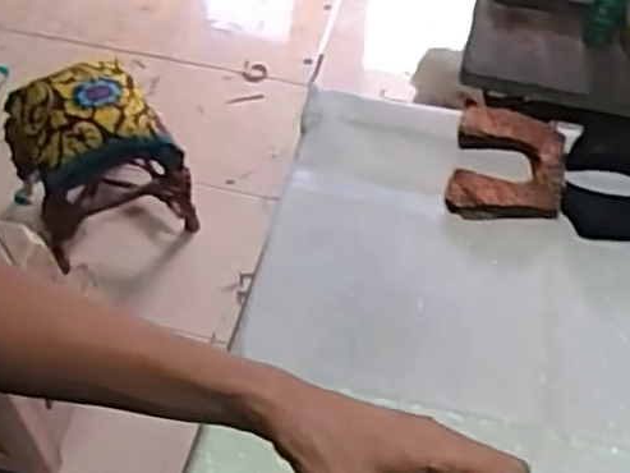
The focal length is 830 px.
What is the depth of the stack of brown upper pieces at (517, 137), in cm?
102.9
